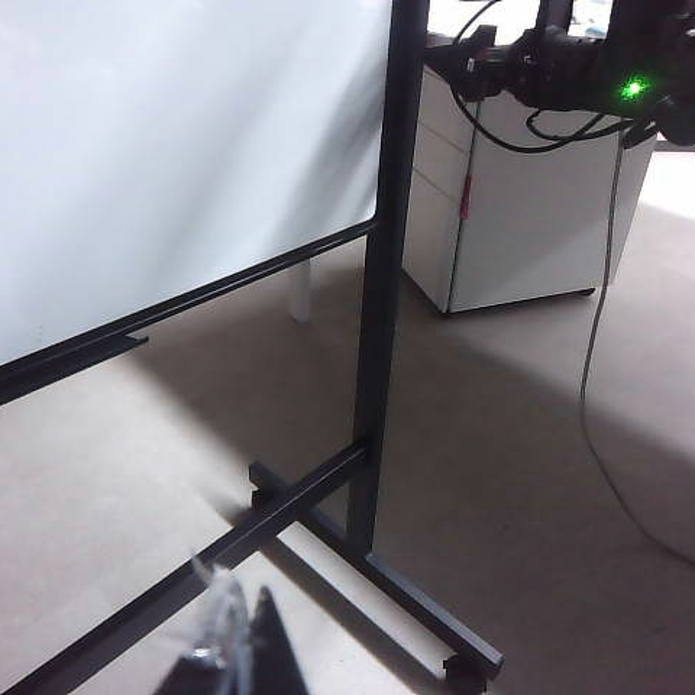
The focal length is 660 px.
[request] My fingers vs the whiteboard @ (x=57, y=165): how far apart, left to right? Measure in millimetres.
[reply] left 162 mm
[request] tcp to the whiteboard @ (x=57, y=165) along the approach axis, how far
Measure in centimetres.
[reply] 37.7 cm
